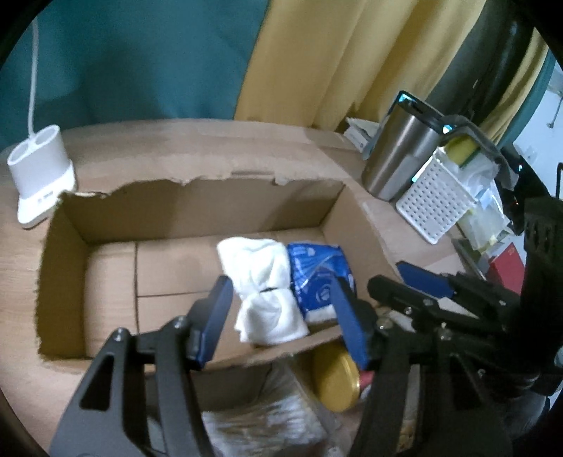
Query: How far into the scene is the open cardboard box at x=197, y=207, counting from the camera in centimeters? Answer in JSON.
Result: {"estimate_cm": 16.5}
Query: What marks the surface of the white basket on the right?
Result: It is covered in rows of small holes.
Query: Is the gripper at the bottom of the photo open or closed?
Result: It is open.
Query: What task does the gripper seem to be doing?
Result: It seems to be placing items into a cardboard box or taking them out.
